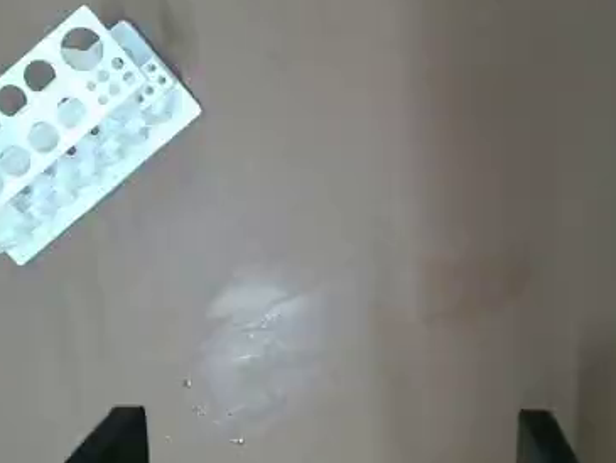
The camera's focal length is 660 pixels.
Q1. Say the depth of point (333, 191). Report lengths in cm. Format: JSON
A1. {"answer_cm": 58.6}

Q2. How far from point (333, 191) is point (481, 21)? Report lengths in cm. Format: JSON
A2. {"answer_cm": 19.7}

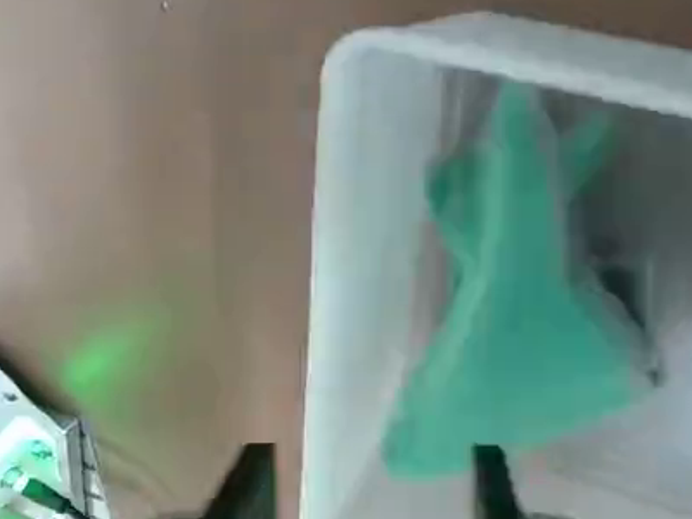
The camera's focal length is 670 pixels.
Q3. Say the depth of point (6, 210). Report lengths in cm. Format: JSON
A3. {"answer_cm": 43.4}

Q4. How far from point (646, 253) is point (312, 68)? Report lengths in cm. Format: JSON
A4. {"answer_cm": 16.3}

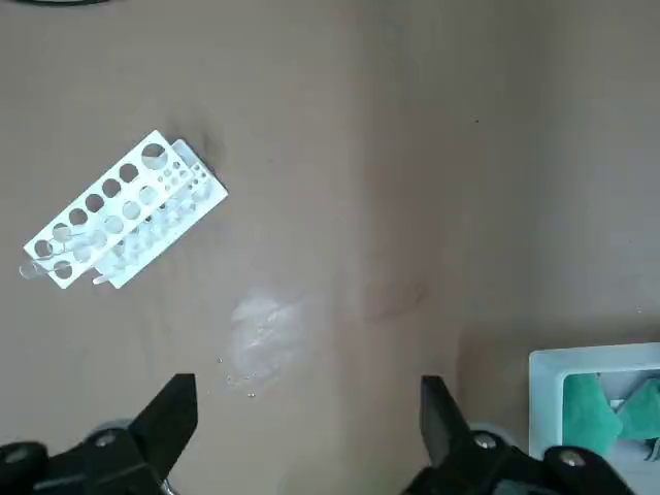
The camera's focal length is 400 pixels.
Q5. Say the depth of point (553, 201). Report lengths in cm. Format: JSON
A5. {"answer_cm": 58.2}

Q6. How far from point (237, 39) is point (485, 142)? Report lengths in cm. Format: JSON
A6. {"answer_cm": 37.1}

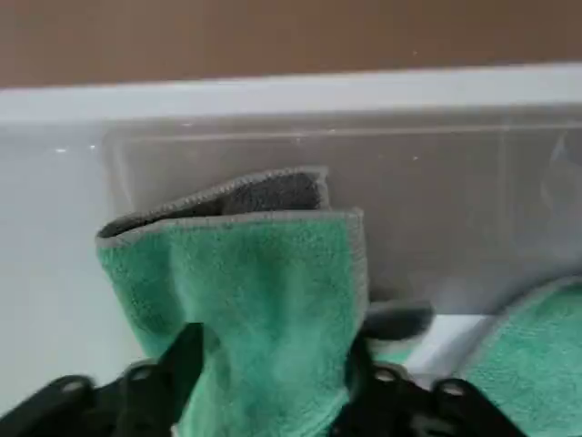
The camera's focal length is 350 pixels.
Q7. Say the depth of point (451, 374). Report lengths in cm. Format: JSON
A7. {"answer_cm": 16.3}

Q8. How far from point (488, 423) is point (393, 276)? Report lengths in cm. Format: JSON
A8. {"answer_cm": 7.6}

